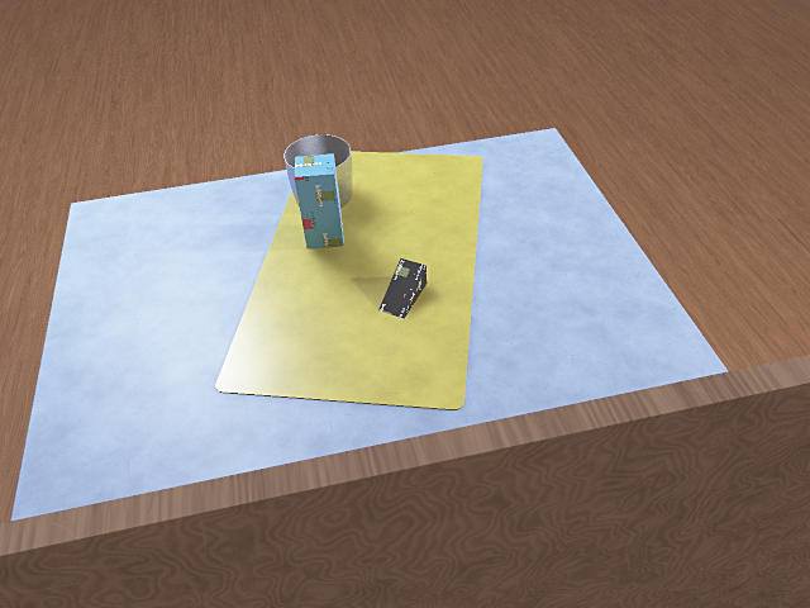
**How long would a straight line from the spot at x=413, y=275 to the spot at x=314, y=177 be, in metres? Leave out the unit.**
0.223

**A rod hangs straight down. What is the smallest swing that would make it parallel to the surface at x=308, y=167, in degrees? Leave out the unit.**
90

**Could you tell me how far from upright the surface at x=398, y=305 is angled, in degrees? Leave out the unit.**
65

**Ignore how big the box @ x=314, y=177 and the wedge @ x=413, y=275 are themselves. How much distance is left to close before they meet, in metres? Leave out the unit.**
0.130

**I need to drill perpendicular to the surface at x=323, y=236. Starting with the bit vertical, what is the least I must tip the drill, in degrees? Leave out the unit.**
90

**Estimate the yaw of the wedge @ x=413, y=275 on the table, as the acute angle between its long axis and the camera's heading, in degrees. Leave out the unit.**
27

